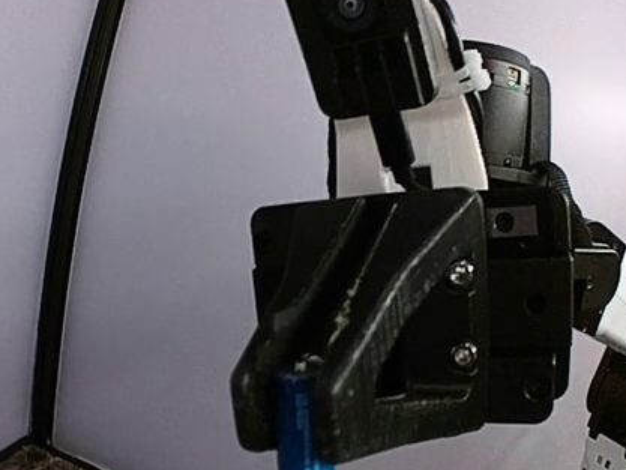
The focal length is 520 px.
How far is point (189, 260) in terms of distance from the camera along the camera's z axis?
71.5cm

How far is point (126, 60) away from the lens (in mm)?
711

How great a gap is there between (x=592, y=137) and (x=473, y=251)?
0.616m

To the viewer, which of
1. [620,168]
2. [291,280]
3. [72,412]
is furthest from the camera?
[72,412]

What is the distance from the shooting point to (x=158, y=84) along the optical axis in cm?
70.6

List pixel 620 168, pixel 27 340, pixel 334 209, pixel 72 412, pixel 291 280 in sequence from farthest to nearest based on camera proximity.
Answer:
pixel 72 412, pixel 27 340, pixel 620 168, pixel 334 209, pixel 291 280

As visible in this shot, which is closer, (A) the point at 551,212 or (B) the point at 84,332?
(A) the point at 551,212

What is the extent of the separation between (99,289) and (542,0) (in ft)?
2.538

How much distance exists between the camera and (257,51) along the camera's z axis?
0.681 m

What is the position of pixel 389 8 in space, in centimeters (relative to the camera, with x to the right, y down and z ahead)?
(2.1, -6.0, 12.8)

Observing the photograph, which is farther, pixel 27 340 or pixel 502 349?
pixel 27 340

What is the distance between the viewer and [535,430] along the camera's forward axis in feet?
2.176

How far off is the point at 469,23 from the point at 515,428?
56.1cm

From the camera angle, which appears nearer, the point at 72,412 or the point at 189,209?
the point at 189,209

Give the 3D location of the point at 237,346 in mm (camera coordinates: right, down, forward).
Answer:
(-105, 157, 713)

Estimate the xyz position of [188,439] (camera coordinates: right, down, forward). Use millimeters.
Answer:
(-188, 314, 732)

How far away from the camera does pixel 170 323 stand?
0.726 m

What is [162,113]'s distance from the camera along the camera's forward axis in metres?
0.708

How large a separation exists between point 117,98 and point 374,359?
2.404 feet

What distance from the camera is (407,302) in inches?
3.99

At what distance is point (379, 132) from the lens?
6.02 inches

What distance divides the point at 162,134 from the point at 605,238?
1.992ft

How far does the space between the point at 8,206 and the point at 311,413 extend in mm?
667
